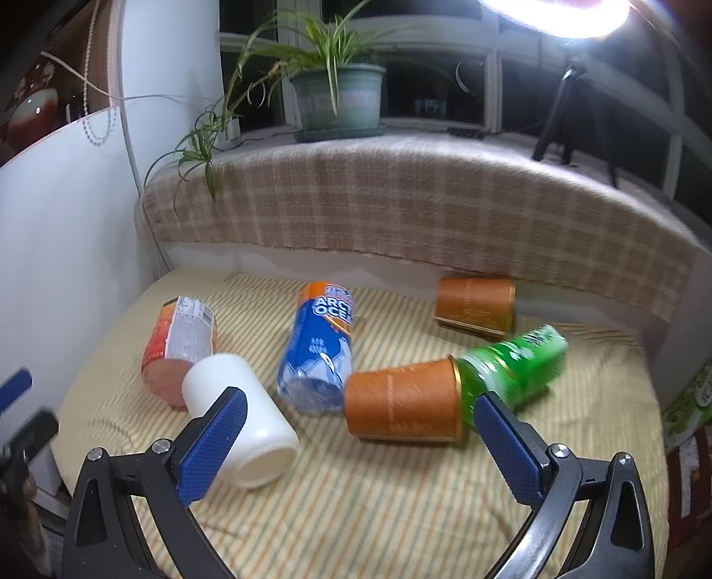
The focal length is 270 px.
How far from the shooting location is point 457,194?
251mm

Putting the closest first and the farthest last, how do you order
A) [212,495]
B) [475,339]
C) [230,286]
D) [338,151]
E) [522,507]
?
[522,507]
[212,495]
[338,151]
[475,339]
[230,286]

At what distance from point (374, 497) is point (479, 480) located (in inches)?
3.47

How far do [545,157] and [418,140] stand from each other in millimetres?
185

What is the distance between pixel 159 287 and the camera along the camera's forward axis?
17.20 inches

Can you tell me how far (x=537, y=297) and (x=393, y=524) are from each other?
297 mm

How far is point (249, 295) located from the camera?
39.1 centimetres

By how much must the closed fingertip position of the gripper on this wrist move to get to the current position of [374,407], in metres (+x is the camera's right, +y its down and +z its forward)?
(0.011, 0.035, 0.061)

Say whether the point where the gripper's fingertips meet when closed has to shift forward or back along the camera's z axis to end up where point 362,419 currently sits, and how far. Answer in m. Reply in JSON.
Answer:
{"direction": "forward", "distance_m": 0.062}

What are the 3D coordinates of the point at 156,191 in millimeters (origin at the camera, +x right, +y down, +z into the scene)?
(-377, -219, 373)

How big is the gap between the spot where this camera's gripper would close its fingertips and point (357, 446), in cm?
11.8

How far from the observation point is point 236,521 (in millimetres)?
157

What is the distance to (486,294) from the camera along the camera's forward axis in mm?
268

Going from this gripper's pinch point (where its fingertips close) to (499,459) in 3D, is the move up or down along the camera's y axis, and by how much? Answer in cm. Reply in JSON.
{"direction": "down", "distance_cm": 1.8}

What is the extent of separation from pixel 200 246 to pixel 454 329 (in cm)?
44.4

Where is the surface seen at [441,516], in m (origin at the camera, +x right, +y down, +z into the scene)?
(0.064, 0.160, 0.160)

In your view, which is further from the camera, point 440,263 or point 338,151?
point 440,263

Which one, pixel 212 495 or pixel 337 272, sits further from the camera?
pixel 337 272

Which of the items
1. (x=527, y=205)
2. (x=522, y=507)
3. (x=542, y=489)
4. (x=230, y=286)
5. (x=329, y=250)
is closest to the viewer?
(x=542, y=489)

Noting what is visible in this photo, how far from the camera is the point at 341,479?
193mm

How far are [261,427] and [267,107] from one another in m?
1.101

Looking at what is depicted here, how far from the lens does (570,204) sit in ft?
0.675

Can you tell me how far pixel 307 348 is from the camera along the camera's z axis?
0.220 metres

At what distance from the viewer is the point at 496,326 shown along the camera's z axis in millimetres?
266

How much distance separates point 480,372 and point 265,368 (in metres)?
0.218

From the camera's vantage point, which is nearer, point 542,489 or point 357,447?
point 542,489

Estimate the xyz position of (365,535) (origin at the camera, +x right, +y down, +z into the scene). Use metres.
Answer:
(0.005, 0.170, 0.154)
